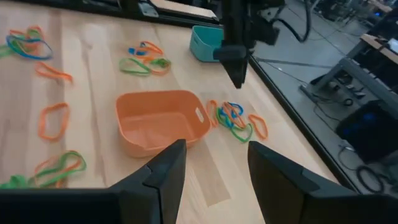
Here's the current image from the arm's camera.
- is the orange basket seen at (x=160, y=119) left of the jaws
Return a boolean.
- true
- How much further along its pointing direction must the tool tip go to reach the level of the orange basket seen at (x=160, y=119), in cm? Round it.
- Estimated 27 cm.
